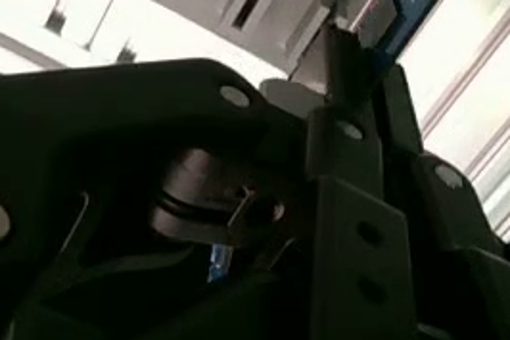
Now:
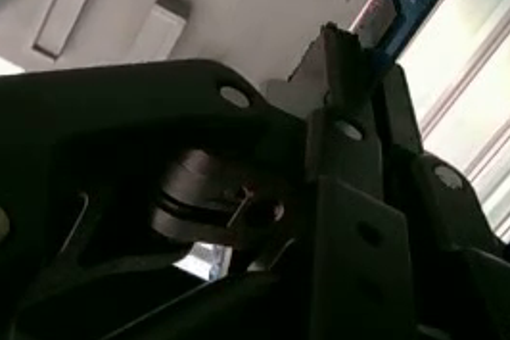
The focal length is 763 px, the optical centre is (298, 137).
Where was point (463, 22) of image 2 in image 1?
out of view
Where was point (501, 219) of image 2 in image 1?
out of view
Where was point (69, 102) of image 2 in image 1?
on the gripper
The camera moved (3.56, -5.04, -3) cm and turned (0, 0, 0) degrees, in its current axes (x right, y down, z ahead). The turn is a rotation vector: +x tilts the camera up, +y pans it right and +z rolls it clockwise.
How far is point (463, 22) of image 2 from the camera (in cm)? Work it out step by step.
Same point in image 1: out of view, so can't triangulate
Depth ≈ 38.4 cm
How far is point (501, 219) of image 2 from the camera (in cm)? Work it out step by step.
Same point in image 1: out of view, so can't triangulate
Depth ≈ 44.5 cm
